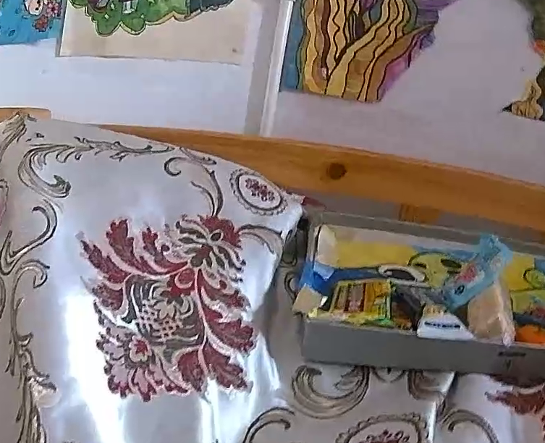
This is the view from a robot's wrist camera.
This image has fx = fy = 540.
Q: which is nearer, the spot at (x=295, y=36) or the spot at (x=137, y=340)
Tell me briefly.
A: I'd say the spot at (x=137, y=340).
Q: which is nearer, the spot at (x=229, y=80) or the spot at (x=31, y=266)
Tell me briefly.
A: I'd say the spot at (x=31, y=266).
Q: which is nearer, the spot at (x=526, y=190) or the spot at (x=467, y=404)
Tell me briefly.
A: I'd say the spot at (x=467, y=404).
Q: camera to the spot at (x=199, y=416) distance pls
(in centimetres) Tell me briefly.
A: That's 33.3 cm.
